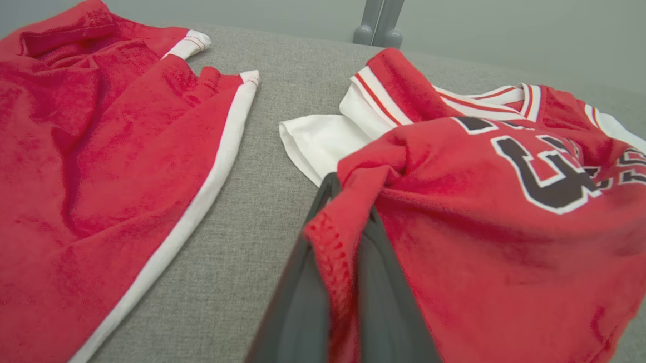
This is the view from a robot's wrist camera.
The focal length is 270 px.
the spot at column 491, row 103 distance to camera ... 24.3 centimeters
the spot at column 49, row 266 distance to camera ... 12.4 centimeters
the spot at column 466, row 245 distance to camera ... 12.3 centimeters
